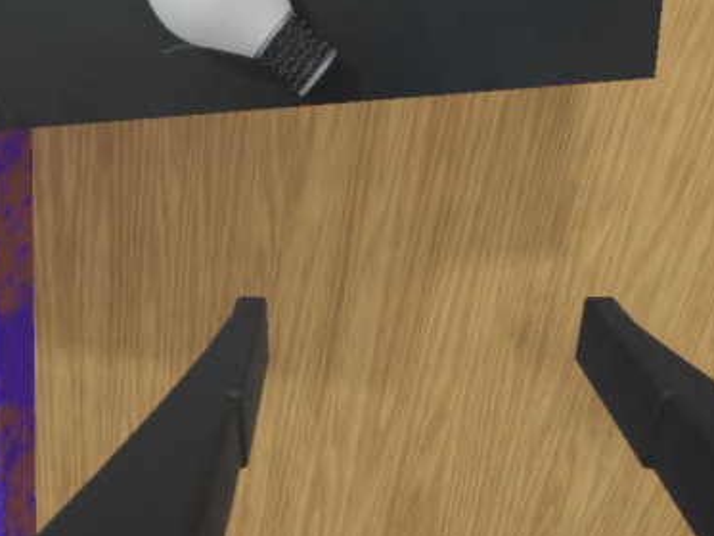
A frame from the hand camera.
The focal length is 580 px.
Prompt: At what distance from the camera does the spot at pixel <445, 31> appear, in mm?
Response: about 141 millimeters

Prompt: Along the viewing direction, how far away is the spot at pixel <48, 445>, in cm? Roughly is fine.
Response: about 108 centimeters

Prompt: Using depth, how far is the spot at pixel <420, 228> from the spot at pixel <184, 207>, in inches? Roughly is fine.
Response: about 15 inches

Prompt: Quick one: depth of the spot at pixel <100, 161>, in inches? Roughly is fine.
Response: about 34 inches

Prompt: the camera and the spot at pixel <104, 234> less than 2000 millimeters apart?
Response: yes

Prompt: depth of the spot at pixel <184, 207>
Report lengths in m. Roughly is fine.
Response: about 0.90 meters

